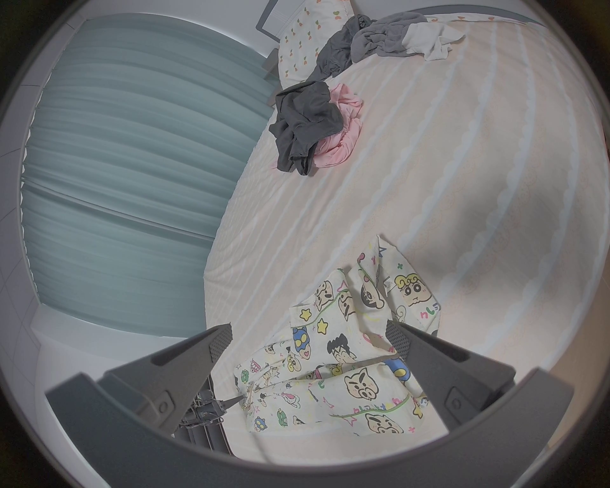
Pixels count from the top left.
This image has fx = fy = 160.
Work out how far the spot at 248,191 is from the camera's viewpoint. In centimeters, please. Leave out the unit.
79.4
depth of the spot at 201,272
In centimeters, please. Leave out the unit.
156.0
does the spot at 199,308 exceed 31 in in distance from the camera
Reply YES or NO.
YES
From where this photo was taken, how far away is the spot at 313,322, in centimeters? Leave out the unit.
25.4
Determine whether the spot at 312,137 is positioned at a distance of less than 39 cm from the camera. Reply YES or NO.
YES
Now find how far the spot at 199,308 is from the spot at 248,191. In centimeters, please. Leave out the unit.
173.2
